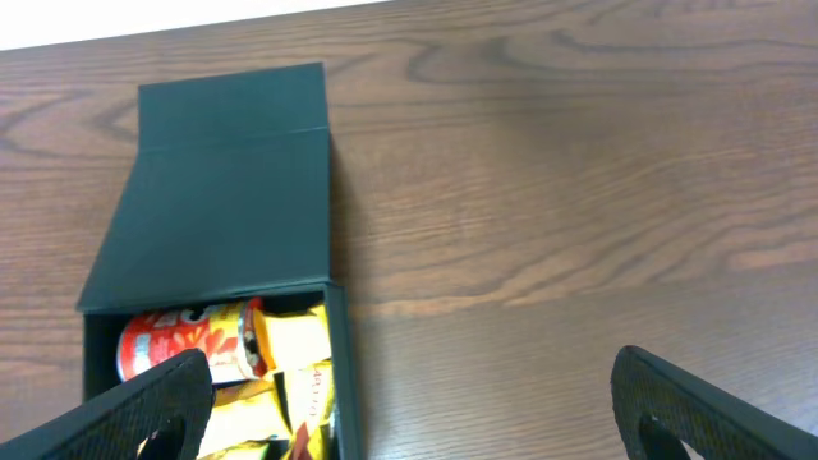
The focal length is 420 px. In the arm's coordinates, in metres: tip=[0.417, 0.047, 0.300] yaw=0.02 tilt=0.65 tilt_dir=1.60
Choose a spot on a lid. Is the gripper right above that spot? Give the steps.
Lid: pixel (220, 229)
Spot straight below the gripper: (408, 337)
Offset right in the picture ≈ -0.164 m
Offset up in the picture ≈ 0.091 m
Picture right, in the arm's axes = (cos(yaw), sin(yaw)) = (cos(0.02), sin(0.02)) = (1.000, 0.020)
Picture up, in the arm's axes = (-sin(yaw), cos(yaw)) = (-0.020, 1.000)
Move = offset right × picture right + offset up × picture up = -0.164 × (1.000, 0.020) + 0.091 × (-0.020, 1.000) = (-0.166, 0.088) m
New position = tip + move = (0.417, 0.047) + (-0.166, 0.088) = (0.251, 0.135) m
Length of the move = √((-0.166)² + 0.088²) = 0.188 m
Lined up (within 0.02 m)? 0.188 ≥ 0.02, so no
